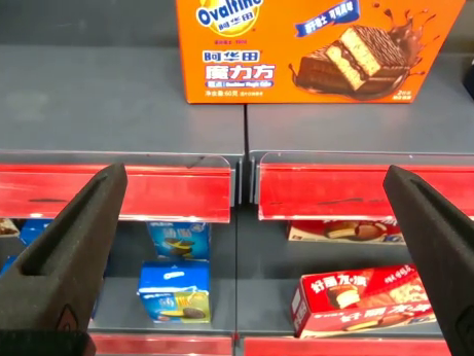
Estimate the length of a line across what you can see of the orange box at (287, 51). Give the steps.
Physical size ≈ 17.9 cm
Edge pixels: (181, 51), (437, 51)
Size in the image = 437 − 181 = 256 px
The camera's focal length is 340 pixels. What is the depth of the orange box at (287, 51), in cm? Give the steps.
Distance from the camera = focal length × physical size / size in the image = 340 × 17.9 / 256 = 23.8 cm
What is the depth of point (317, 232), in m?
0.634
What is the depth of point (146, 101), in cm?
26.8
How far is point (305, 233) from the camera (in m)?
0.637
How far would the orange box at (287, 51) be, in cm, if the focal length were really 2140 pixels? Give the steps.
Distance from the camera = focal length × physical size / size in the image = 2140 × 17.9 / 256 = 149.6 cm
